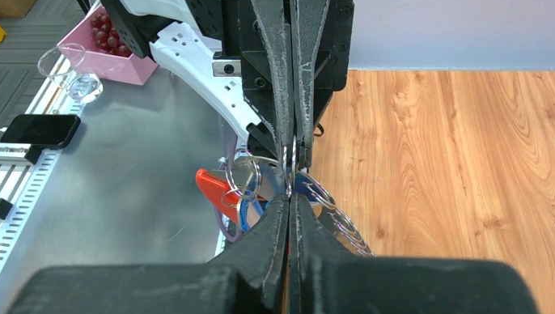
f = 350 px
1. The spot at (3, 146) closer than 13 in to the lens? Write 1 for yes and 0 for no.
0
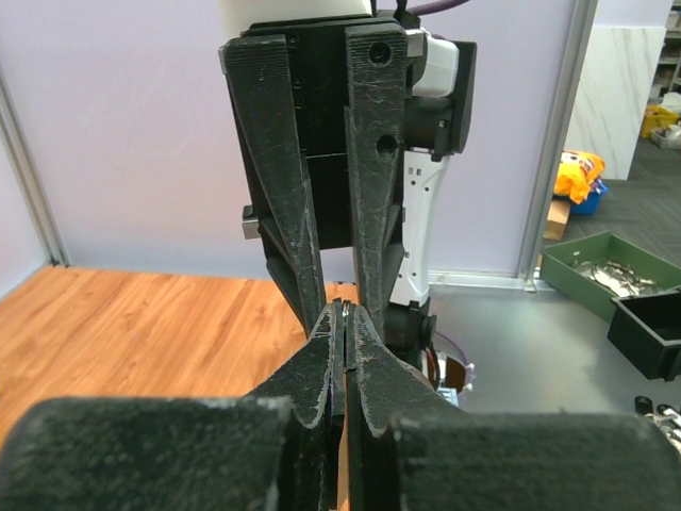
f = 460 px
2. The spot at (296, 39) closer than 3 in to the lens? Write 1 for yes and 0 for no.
0
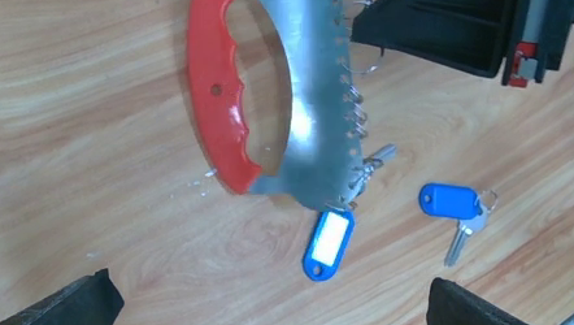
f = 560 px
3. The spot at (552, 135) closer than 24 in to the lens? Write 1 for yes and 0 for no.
1
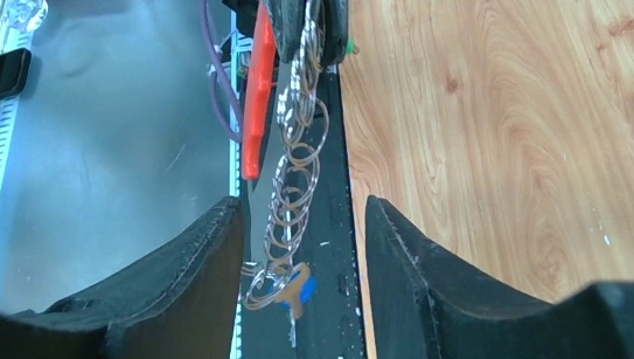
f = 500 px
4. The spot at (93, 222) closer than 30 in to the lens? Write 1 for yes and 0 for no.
1
